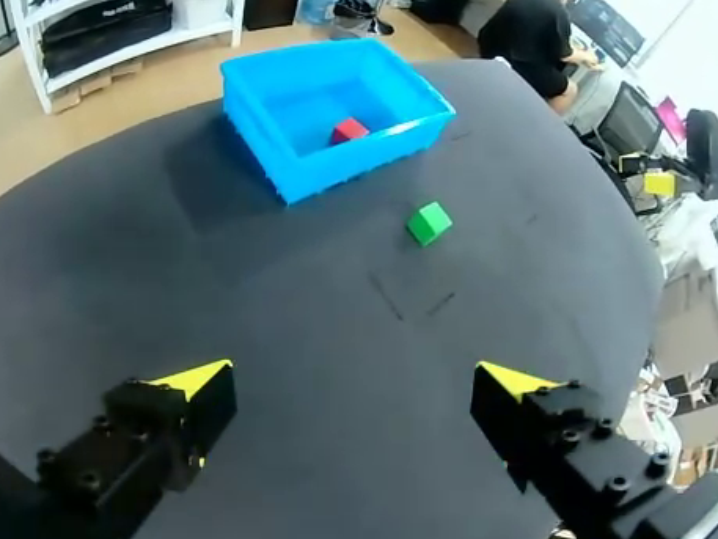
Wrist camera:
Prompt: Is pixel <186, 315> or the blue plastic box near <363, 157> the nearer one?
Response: pixel <186, 315>

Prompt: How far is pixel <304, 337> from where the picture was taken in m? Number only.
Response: 0.270

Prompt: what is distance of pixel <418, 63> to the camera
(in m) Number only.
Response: 0.508

